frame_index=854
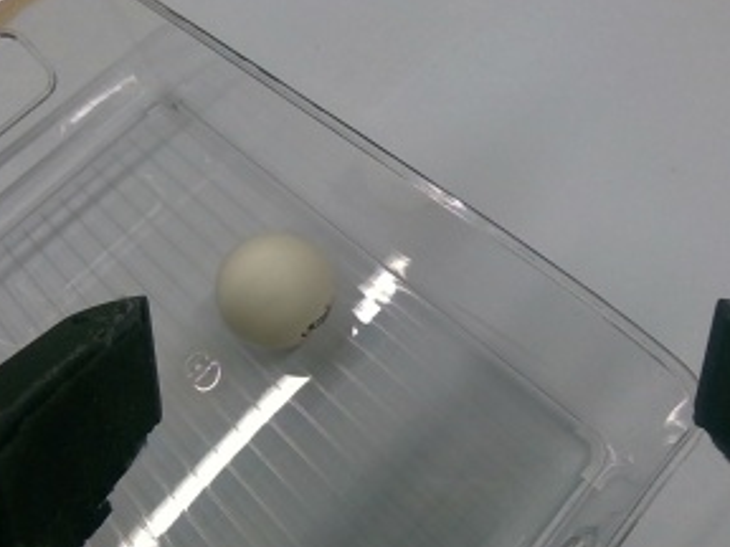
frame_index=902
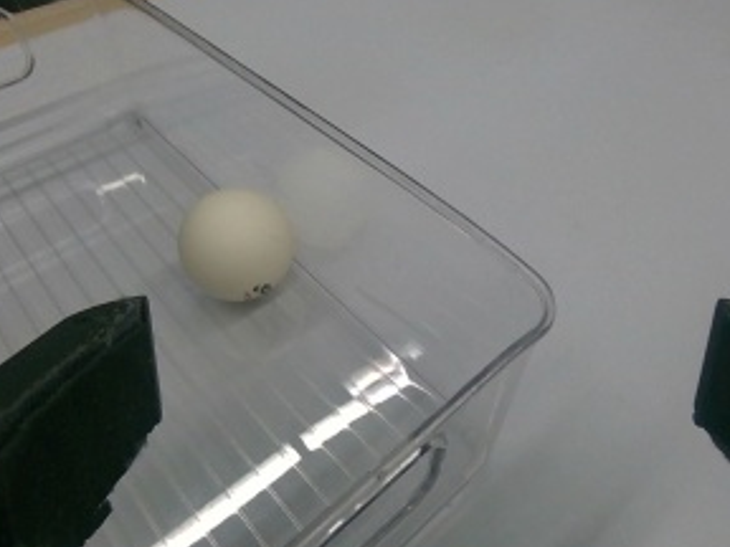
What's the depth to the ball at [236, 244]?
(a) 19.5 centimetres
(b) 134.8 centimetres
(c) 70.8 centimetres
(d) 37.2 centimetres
a
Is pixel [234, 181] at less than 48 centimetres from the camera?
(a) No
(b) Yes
b
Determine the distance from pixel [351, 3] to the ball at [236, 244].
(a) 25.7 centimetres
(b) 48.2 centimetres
a
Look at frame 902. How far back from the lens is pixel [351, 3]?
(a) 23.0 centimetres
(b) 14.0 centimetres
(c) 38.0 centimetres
c
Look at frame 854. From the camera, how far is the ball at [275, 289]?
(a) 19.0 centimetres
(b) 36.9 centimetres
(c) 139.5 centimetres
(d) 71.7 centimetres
a
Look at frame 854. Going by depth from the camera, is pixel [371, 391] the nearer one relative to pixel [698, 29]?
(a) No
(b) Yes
b
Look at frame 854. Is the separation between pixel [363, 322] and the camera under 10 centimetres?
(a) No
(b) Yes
a
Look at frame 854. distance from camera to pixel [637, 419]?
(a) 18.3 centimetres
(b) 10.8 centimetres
a
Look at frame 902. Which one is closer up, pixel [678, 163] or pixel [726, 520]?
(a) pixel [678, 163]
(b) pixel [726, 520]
b
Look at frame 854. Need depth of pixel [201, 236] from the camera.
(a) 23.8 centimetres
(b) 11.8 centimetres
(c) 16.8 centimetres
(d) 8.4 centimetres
a
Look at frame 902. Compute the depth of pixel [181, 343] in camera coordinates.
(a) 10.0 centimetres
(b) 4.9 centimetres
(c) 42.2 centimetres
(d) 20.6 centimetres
d
